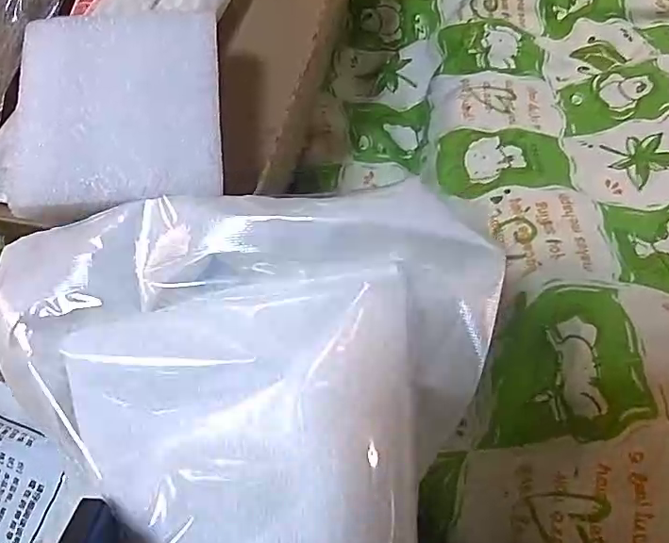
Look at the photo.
From the camera, how far is the point at (311, 505)? Measure in mm.
About 91 millimetres.
what is distance between the point at (311, 505) and the point at (234, 233)
Measure in mm.
About 54 millimetres.
dist the point at (526, 498) to the point at (33, 311)? Measure in mm.
About 114 millimetres.
Where along the depth axis is the point at (406, 212), counting from the camera? Measure in mm.
About 116 millimetres.
Does the camera see the point at (33, 311) from a shorter distance than the point at (416, 24)? Return a boolean.
True
